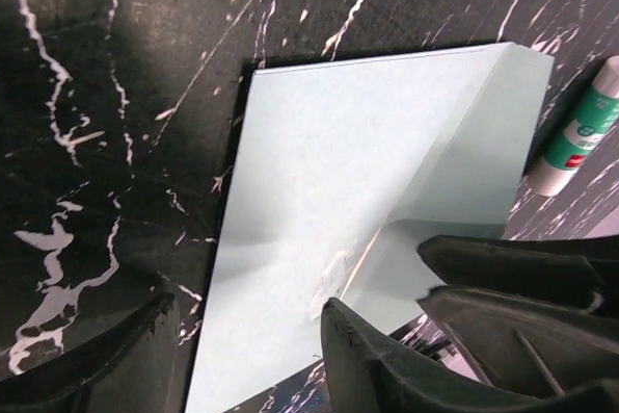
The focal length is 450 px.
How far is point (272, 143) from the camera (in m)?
0.126
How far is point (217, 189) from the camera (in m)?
0.129
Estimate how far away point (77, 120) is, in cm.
9.0
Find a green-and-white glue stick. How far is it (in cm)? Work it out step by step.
Pixel: (589, 121)
Edge pixels: (571, 113), (603, 137)
Span in the image = √((603 - 571)² + (137 - 113)²) = 40 px
Real span ≈ 2.1 cm
Depth = focal length × real span / span in the image = 450 × 2.1 / 40 = 23.6 cm
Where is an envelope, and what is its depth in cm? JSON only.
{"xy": [321, 160], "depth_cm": 14.4}
